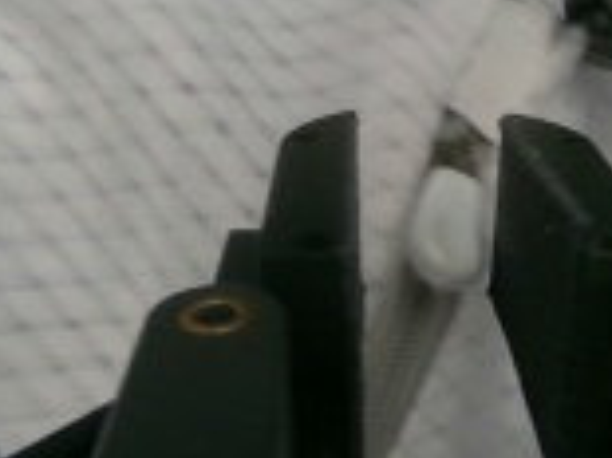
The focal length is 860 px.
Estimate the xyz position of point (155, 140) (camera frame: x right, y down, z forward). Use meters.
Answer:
(-0.027, -0.016, 0.158)

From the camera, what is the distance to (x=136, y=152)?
0.516 feet

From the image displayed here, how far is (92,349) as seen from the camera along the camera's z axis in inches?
5.88

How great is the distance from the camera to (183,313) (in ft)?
0.246

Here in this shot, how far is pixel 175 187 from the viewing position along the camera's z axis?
0.515 ft

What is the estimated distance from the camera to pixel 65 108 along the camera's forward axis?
0.158 metres

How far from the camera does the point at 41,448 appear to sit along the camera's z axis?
0.069 m

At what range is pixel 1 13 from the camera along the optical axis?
162 mm

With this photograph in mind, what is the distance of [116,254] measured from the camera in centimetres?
15.4

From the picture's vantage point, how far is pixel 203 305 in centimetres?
7.5
